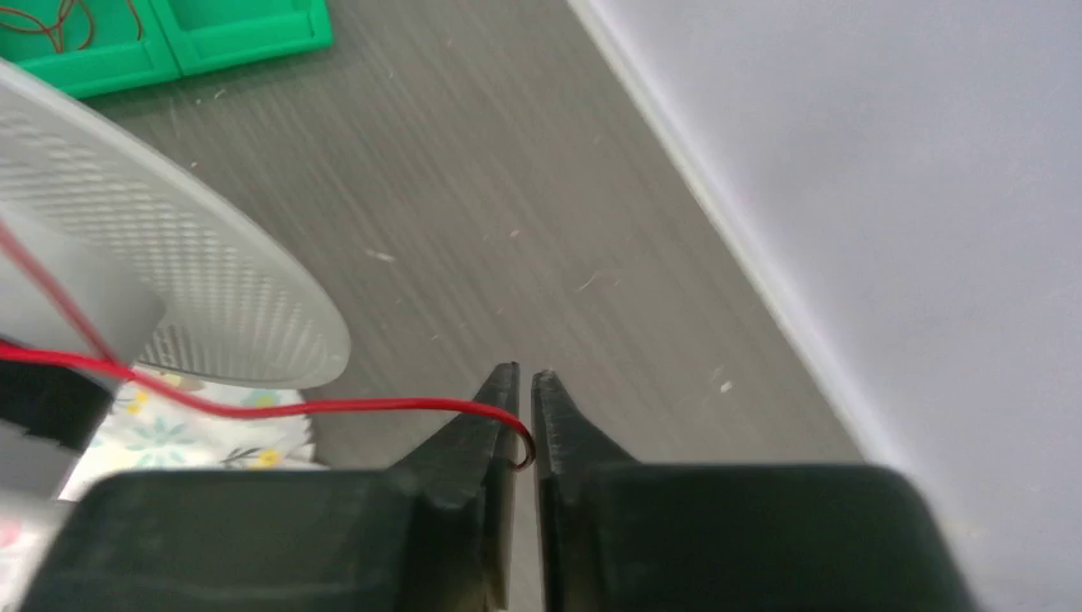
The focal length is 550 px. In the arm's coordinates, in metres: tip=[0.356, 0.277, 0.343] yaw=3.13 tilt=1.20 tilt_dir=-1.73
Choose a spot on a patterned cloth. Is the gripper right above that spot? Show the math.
Patterned cloth: pixel (156, 436)
Where the gripper would land: (383, 449)
Offset right in the image: about -0.150 m
Offset up in the image: about 0.003 m
Image right, in the arm's axes = (cos(yaw), sin(yaw)) = (cos(3.13), sin(3.13)) = (-1.000, 0.012)
Image up, in the arm's axes = (-sin(yaw), cos(yaw)) = (-0.012, -1.000)
Move = offset right * image right + offset up * image up = -0.150 * (-1.000, 0.012) + 0.003 * (-0.012, -1.000) = (0.150, -0.005) m
Target = tip + move = (0.356, 0.277) + (0.150, -0.005) = (0.506, 0.272) m
Length of the move = sqrt(0.150^2 + (-0.005)^2) = 0.150 m
Lined up (within 0.02 m)? 0.150 >= 0.02, so no
